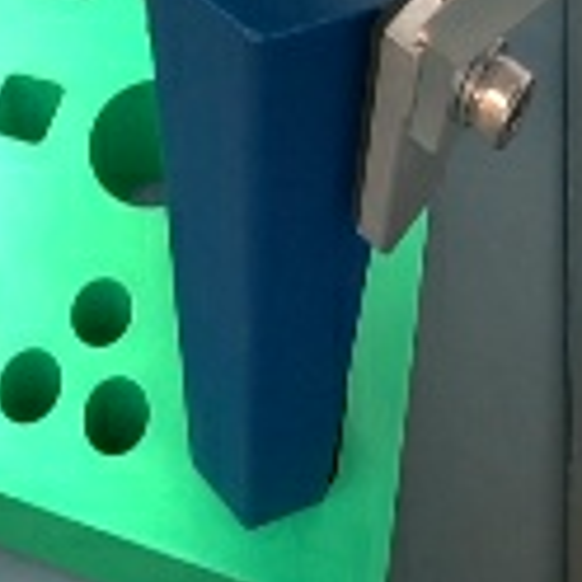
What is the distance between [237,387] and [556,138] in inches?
10.08

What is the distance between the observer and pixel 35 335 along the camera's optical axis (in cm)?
25.6

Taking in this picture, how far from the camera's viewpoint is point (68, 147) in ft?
0.96

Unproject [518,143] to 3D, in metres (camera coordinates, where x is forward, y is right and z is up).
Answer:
(0.376, 0.115, 0.056)

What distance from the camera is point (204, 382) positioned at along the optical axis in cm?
20.0

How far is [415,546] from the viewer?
28.5cm

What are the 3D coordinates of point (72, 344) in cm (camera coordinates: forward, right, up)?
(25.5, -7.7, -1.4)

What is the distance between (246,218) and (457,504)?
184 mm

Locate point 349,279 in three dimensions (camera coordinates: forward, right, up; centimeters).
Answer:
(16.8, 1.3, 0.2)

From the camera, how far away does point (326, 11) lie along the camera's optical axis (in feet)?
0.38

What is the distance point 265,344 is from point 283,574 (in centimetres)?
8.0

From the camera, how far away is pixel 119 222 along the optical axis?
278 mm

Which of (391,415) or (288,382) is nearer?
(288,382)

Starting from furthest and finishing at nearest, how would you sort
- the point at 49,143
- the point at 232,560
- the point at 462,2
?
1. the point at 49,143
2. the point at 232,560
3. the point at 462,2

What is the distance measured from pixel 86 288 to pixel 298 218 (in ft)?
0.47

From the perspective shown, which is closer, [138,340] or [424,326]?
[138,340]

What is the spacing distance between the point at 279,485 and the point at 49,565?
107 mm

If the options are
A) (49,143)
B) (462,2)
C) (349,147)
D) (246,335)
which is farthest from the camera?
(49,143)

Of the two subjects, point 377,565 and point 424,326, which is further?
point 424,326

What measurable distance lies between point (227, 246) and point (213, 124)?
2.5 centimetres

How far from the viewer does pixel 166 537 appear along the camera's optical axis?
230 mm

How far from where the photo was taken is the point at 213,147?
0.14 metres

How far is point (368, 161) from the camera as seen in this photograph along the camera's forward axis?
0.441ft
